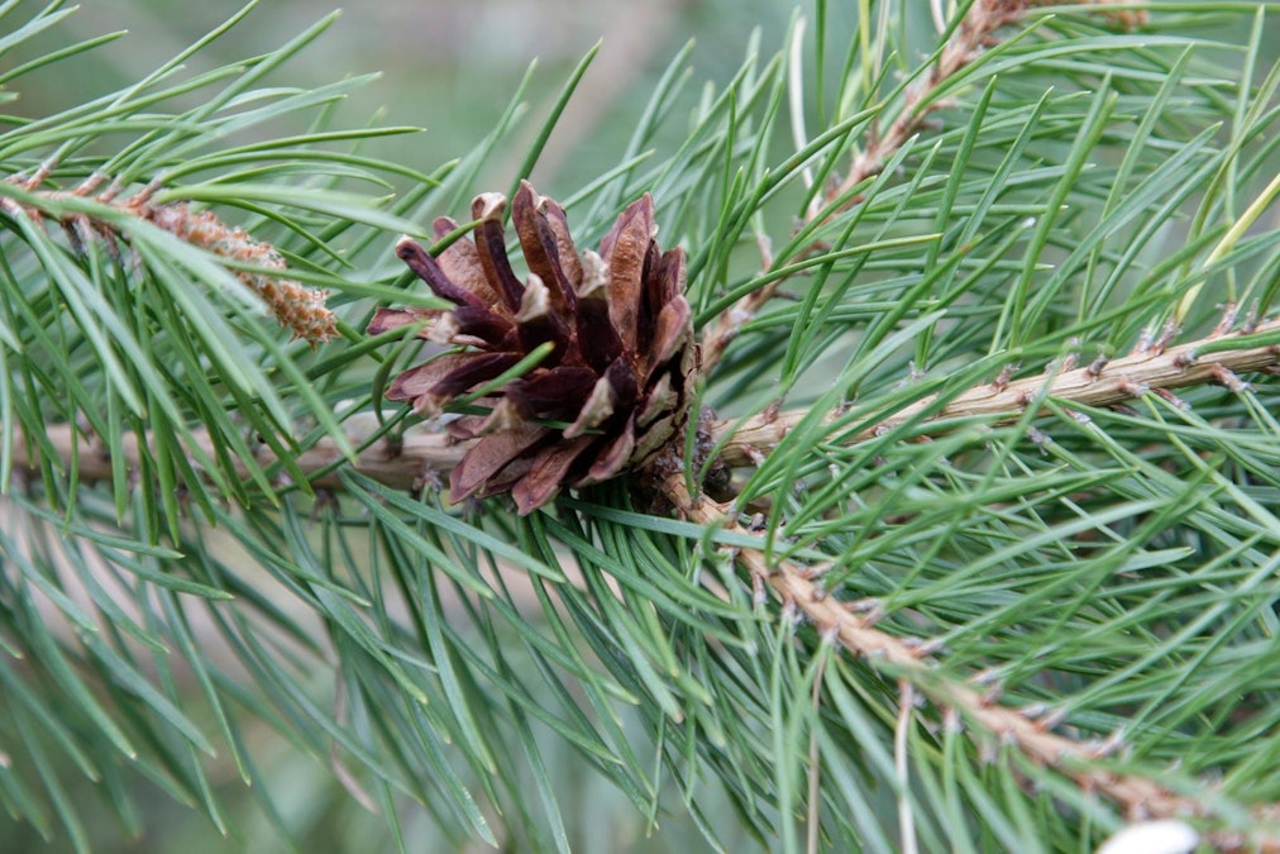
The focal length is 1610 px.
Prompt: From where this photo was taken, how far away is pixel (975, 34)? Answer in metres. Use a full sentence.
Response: Seen from the camera, pixel (975, 34) lies at a depth of 0.280 metres.

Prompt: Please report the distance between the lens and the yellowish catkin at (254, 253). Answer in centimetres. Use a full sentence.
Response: The camera sees the yellowish catkin at (254, 253) at a depth of 21.5 centimetres.

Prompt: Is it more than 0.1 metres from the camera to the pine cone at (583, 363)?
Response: Yep

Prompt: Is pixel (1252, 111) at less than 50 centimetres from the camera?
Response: Yep

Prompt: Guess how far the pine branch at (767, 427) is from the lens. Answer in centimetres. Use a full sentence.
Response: The pine branch at (767, 427) has a depth from the camera of 24.6 centimetres.

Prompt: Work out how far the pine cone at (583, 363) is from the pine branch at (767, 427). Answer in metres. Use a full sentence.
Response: The 3D distance between the pine cone at (583, 363) and the pine branch at (767, 427) comes to 0.034 metres.

